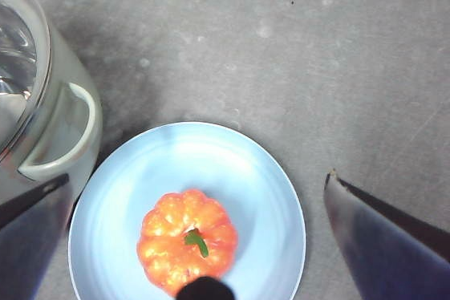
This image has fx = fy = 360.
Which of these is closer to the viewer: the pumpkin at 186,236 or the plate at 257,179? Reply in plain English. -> Of the pumpkin at 186,236 and the plate at 257,179, the camera is closer to the pumpkin.
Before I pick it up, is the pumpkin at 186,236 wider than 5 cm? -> yes
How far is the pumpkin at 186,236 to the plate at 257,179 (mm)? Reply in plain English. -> The distance separating the pumpkin at 186,236 and the plate at 257,179 is roughly 99 mm.
